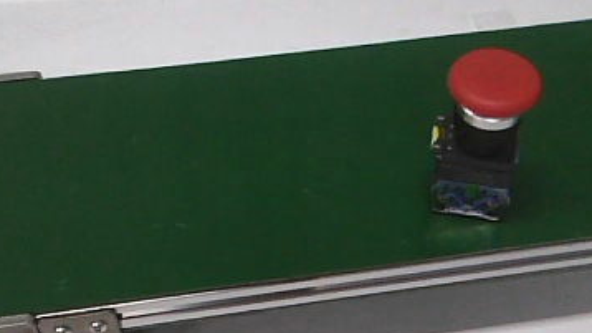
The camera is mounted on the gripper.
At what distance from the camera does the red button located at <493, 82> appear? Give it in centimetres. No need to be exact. Approx. 34 centimetres
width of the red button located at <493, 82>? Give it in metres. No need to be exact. Approx. 0.04 metres
